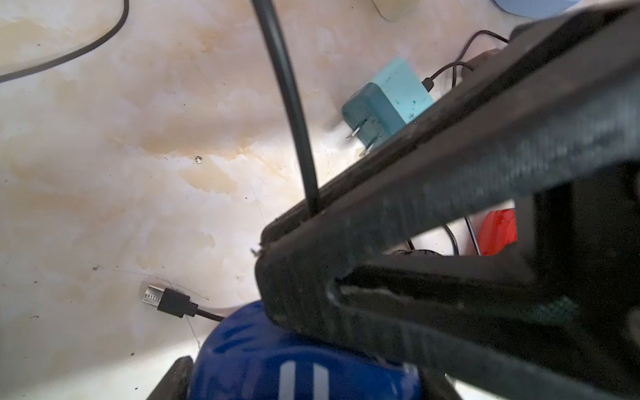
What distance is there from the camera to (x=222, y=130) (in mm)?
180

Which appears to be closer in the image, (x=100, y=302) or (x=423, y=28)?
(x=100, y=302)

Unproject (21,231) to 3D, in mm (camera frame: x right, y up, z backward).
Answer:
(-127, -12, -135)

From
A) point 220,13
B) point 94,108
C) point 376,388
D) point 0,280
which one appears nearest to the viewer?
point 376,388

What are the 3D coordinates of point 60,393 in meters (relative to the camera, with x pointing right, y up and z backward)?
(-0.109, -0.076, -0.136)

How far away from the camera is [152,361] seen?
0.504 feet

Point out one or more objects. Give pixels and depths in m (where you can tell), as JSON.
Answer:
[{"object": "black cable", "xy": [278, 52]}, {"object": "teal charger", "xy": [382, 105], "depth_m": 0.200}, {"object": "loose USB plug", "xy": [166, 301], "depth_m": 0.155}]

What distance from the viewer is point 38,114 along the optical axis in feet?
0.46

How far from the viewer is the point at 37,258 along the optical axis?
0.14m

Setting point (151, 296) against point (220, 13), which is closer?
point (151, 296)

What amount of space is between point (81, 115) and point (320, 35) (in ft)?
0.47

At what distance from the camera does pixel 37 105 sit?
0.14 meters

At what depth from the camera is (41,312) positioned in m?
0.14

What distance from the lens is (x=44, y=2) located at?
147mm

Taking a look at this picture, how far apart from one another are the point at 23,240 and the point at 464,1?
1.086 feet

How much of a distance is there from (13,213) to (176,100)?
0.09m

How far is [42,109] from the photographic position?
142 millimetres
